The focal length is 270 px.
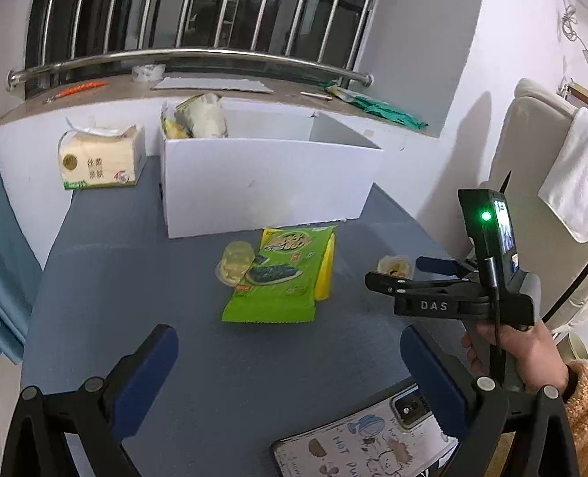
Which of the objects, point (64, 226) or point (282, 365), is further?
point (64, 226)

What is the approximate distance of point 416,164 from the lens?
0.746 meters

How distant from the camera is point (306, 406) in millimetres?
179

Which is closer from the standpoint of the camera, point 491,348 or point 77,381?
point 77,381

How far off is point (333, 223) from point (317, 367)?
22.8 centimetres

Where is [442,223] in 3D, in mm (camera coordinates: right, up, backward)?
(626, 65, -1017)

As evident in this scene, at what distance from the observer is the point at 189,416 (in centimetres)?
15.2

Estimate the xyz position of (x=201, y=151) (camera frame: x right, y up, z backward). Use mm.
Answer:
(-89, 85, -244)

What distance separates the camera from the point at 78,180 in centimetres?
31.3

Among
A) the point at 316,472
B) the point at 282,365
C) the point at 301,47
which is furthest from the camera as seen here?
the point at 301,47

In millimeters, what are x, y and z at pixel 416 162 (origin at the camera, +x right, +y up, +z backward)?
(371, 232, -740)

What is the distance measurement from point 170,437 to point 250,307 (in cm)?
12.2

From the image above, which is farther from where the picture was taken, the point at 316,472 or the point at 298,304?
the point at 298,304

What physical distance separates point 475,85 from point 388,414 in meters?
0.911

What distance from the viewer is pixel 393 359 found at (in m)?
0.230

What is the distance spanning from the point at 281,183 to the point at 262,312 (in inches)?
6.39

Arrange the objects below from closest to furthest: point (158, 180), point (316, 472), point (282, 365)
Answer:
point (316, 472), point (282, 365), point (158, 180)

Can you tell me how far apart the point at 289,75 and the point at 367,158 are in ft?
2.759

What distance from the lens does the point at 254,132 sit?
0.458 metres

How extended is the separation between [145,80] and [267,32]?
0.464 meters

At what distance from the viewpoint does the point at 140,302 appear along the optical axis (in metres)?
0.216

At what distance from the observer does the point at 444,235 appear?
42.48 inches

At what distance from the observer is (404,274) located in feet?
0.971
